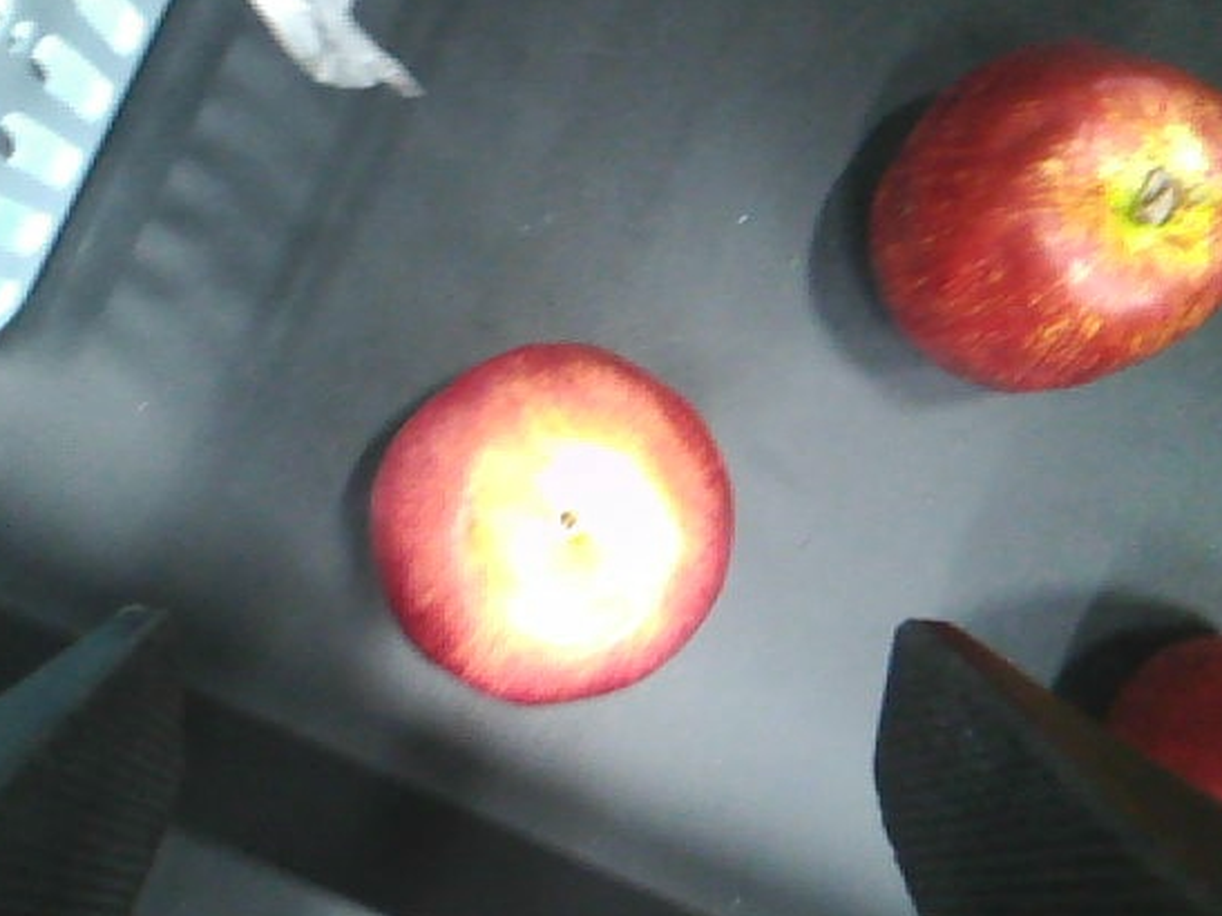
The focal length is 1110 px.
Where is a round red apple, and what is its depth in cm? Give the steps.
Position in the image: (550, 512)
Edge pixels: (425, 652), (680, 397)
Apparent size = sqrt((680 - 425)^2 + (652 - 397)^2) = 361 px
Actual size: about 7.9 cm
Distance from the camera = focal length * actual size / apparent size = 1110 * 7.9 / 361 = 24.3 cm
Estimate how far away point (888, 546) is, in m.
0.302
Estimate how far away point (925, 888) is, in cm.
11.2
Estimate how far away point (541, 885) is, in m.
0.275
